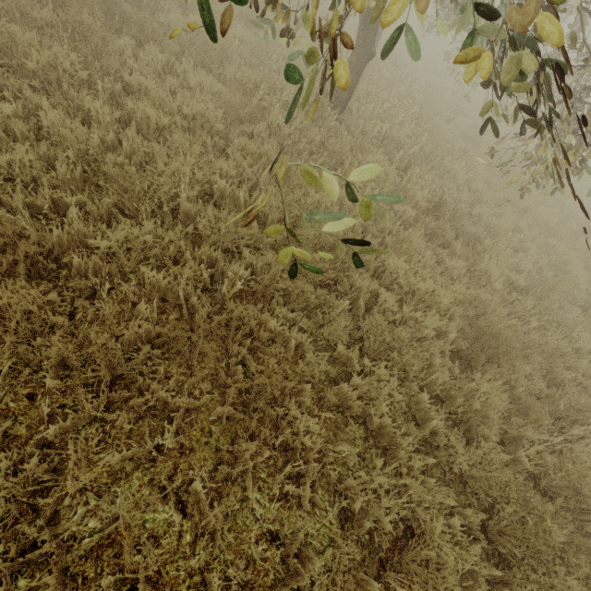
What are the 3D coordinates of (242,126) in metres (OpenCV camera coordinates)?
(-0.90, -2.87, 5.03)

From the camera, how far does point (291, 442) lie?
263cm

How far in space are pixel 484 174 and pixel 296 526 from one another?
9.33 m

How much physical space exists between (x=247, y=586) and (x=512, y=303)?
619 cm

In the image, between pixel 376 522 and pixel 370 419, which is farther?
pixel 370 419

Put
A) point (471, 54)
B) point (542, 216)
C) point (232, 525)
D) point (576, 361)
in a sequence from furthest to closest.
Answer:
1. point (542, 216)
2. point (576, 361)
3. point (232, 525)
4. point (471, 54)

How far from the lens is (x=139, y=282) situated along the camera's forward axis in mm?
3201

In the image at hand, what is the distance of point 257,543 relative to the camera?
2344 mm

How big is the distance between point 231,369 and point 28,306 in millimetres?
1703

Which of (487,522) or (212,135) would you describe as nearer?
(487,522)

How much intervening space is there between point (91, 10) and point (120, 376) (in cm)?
636

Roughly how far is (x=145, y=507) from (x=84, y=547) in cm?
42

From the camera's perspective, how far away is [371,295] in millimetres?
4363

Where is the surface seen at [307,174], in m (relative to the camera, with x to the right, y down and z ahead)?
(0.07, -0.69, 1.67)

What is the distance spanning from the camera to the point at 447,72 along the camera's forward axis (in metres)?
13.3

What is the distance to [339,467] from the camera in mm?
2891

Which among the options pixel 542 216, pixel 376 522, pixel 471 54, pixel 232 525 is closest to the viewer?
pixel 471 54

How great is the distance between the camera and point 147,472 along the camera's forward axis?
92.1 inches

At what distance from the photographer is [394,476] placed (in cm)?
304

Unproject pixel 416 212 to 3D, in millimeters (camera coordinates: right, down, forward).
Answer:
(2256, -1547, 5531)

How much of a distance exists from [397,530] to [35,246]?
418 centimetres

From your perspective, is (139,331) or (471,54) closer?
(471,54)

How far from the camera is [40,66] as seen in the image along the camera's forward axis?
12.3 ft
